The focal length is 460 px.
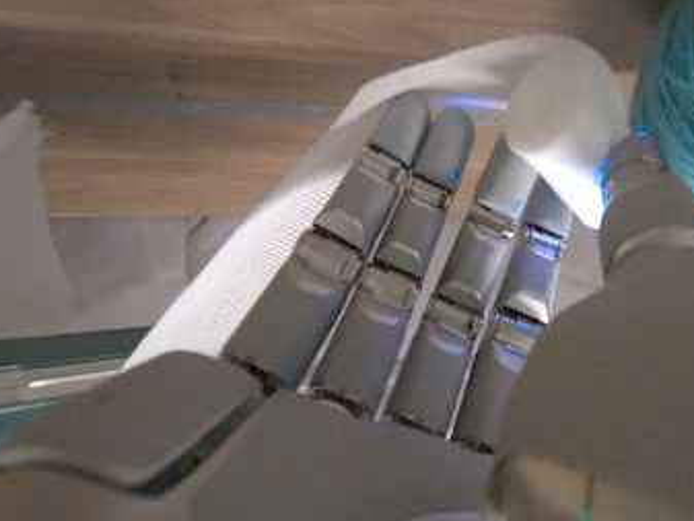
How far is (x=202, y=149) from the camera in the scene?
420mm

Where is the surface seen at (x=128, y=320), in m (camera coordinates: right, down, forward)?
(-0.239, 0.067, 0.574)

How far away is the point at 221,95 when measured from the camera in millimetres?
341

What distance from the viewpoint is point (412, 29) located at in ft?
0.889

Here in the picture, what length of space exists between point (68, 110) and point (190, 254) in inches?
10.07

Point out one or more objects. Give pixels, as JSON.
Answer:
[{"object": "white bandage", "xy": [239, 270]}]

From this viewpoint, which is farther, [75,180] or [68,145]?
[75,180]

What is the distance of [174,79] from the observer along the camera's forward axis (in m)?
0.323

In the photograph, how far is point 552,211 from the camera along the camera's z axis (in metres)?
0.126

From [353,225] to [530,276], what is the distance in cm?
5.0

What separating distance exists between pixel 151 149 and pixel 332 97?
0.546 feet

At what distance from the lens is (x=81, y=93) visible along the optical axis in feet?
1.118

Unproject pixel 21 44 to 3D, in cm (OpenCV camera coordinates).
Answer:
(-16.5, -10.2, 29.3)

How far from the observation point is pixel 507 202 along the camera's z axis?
0.128 m

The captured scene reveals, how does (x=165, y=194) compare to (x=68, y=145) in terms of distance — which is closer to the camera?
(x=68, y=145)

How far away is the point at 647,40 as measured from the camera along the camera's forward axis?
27.0cm

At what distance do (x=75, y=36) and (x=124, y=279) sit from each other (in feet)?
1.133
